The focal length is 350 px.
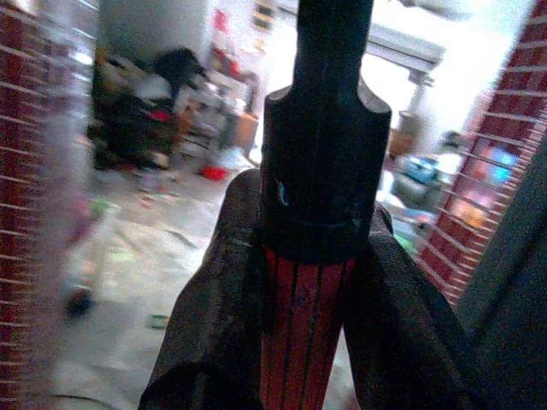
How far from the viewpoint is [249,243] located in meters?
0.072

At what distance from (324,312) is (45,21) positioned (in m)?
0.621

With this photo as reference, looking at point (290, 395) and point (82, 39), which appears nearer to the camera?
point (290, 395)

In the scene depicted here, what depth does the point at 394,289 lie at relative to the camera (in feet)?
0.211

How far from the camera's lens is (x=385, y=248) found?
74 millimetres

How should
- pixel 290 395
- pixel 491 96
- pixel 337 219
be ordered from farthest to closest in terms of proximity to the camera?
pixel 491 96
pixel 290 395
pixel 337 219

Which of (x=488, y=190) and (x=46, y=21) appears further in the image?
(x=488, y=190)

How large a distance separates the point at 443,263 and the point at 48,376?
1.018 meters

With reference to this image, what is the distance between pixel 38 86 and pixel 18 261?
1.001ft

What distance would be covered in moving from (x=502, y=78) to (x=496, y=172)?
0.224 metres

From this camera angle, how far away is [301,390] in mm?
91

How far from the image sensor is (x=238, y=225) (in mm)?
77

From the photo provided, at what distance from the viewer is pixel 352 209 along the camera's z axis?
0.065 metres

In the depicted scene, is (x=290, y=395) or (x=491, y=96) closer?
(x=290, y=395)

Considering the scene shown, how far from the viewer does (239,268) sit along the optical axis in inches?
2.55

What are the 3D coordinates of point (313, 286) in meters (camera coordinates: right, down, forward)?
(0.008, 0.017, 0.071)

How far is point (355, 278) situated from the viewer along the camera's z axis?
0.076 meters

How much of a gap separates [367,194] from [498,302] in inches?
35.26

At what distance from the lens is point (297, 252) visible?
0.068 metres

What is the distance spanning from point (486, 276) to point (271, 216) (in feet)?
2.769

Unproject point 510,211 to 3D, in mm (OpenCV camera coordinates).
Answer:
(482, 12, 715)

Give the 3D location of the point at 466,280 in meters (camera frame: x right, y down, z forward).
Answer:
(0.424, 0.168, 0.777)

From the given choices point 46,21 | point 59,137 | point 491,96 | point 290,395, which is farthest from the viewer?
point 491,96
